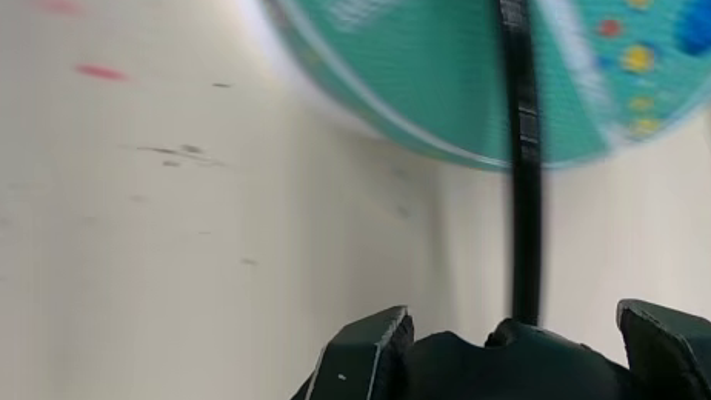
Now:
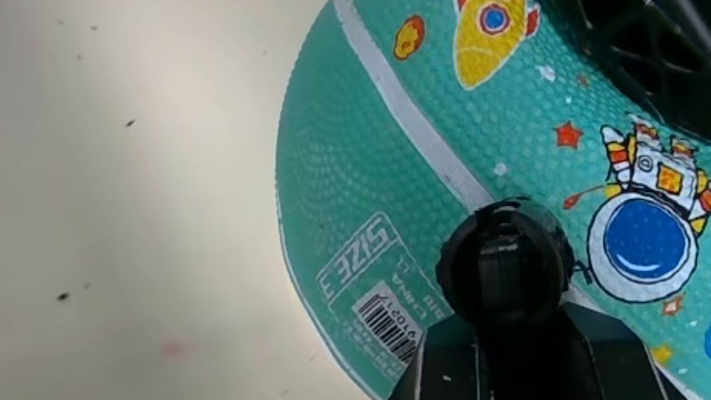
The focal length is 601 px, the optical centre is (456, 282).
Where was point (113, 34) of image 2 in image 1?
out of view
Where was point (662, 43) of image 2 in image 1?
out of view
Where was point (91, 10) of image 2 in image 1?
out of view
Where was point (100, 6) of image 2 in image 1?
out of view
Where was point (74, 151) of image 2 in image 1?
out of view
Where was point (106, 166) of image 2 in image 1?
out of view
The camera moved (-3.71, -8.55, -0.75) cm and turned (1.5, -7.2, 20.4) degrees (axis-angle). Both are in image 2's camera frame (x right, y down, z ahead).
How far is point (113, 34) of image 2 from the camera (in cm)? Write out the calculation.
In image 1: out of view, so can't triangulate
Estimated depth ≈ 22.0 cm
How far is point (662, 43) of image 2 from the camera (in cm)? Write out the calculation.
In image 1: out of view, so can't triangulate
Estimated depth ≈ 9.0 cm
